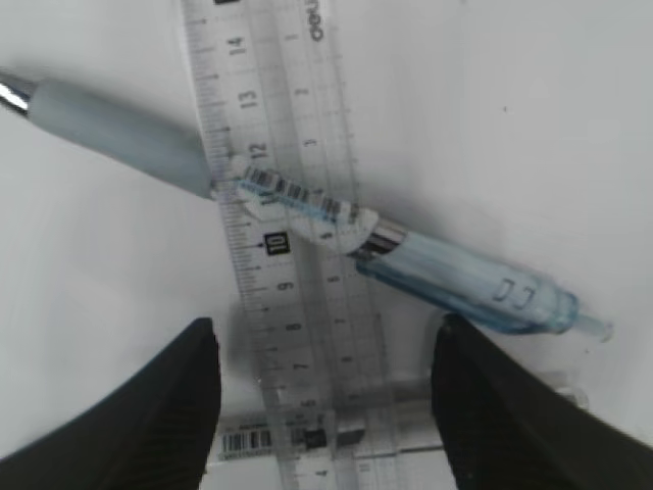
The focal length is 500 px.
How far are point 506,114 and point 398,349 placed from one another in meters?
0.06

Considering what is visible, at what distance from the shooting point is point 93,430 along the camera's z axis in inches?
2.89

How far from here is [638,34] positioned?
10.4 cm

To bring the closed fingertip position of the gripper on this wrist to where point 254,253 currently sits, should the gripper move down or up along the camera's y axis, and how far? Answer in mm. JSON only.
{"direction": "up", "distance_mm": 19}

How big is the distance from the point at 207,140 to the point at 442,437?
0.270 feet

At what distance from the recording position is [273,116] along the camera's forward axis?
10.3cm

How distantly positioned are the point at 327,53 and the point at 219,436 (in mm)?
95

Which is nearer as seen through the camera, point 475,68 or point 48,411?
point 475,68

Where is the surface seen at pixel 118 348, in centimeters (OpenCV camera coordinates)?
(-5.2, 3.1, 12.6)

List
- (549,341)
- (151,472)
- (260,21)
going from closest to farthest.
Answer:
(151,472) → (260,21) → (549,341)

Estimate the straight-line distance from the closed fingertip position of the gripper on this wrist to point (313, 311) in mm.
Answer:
11

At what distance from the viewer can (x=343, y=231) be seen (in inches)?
4.22

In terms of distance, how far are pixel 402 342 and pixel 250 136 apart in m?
0.06

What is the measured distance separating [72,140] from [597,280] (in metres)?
0.12

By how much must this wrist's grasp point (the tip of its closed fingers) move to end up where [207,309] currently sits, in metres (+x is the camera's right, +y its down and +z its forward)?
(-0.028, -0.005, 0.001)

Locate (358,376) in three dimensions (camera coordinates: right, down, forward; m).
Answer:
(0.007, 0.035, 0.118)

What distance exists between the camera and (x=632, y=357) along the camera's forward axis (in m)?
0.13

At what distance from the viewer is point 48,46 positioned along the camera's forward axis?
0.10 metres

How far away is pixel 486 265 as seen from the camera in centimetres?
11.2

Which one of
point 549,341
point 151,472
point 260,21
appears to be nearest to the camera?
point 151,472

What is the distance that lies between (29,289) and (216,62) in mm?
72

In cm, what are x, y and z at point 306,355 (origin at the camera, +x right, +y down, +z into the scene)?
(-0.5, 3.0, 11.6)

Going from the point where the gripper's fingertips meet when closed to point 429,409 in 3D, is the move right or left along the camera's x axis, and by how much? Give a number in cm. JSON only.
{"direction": "right", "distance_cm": 2.6}

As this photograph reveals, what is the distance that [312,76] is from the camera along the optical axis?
0.338ft

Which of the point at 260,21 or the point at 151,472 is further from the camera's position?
the point at 260,21

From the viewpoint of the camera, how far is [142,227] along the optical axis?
0.381ft

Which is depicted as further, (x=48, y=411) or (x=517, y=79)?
(x=48, y=411)
